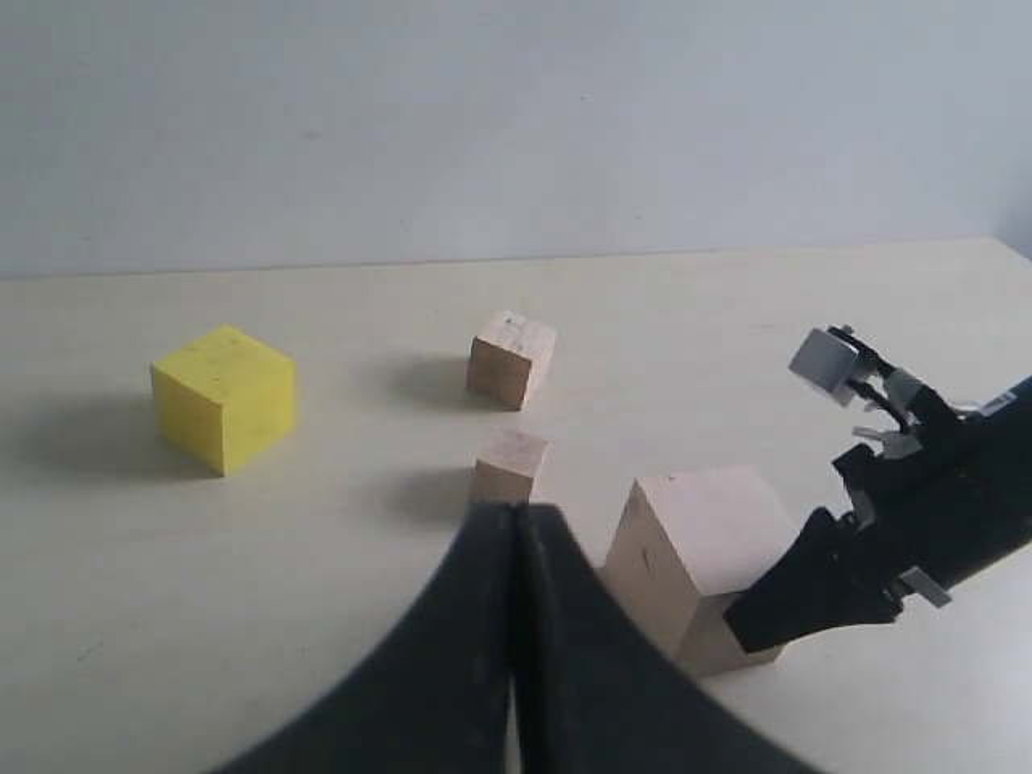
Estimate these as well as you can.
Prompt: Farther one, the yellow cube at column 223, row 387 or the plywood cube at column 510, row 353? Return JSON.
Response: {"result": "plywood cube"}

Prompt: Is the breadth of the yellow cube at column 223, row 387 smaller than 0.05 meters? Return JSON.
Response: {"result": false}

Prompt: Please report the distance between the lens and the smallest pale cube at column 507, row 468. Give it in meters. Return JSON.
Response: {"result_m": 0.49}

